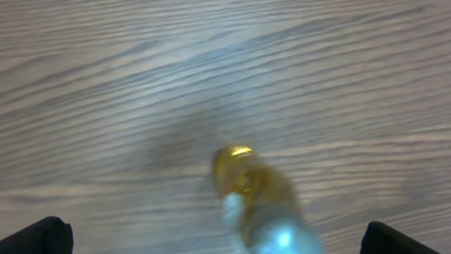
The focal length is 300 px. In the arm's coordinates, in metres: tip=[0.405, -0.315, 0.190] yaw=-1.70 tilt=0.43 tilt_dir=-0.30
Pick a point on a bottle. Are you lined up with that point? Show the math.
Bottle: pixel (278, 240)
Going straight down, the gripper lands at: (196, 156)
Offset right in the picture ~ 0.032 m
Offset up in the picture ~ -0.015 m
Picture right, in the arm's axes = (cos(yaw), sin(yaw)) = (cos(-1.70), sin(-1.70)) = (-0.129, -0.992)
Picture up, in the arm's axes = (-sin(yaw), cos(yaw)) = (0.992, -0.129)
Move = offset right * picture right + offset up * picture up = 0.032 * (-0.129, -0.992) + (-0.015) * (0.992, -0.129) = (-0.019, -0.030) m
New position = tip + move = (0.405, -0.315) + (-0.019, -0.030) = (0.386, -0.345) m
Distance to move = sqrt((-0.019)**2 + (-0.030)**2) = 0.036 m
Lined up (within 0.02 m)? 0.036 >= 0.02, so no
